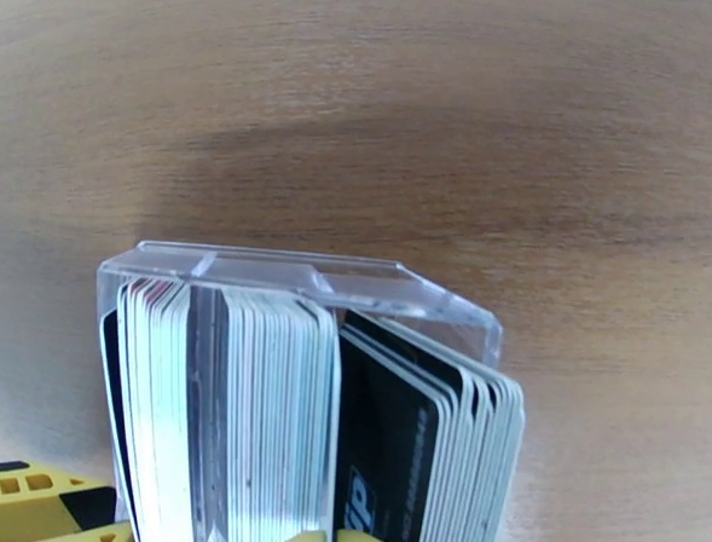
depth at the spot at pixel <542, 369>:
15.1 cm
depth at the spot at pixel <183, 62>:
15.9 cm
depth at the spot at pixel <154, 81>:
16.2 cm
depth at the spot at pixel <451, 486>:
8.2 cm
depth at the cards at <258, 416>:
9.8 cm
depth at the spot at pixel <148, 222>:
16.7 cm
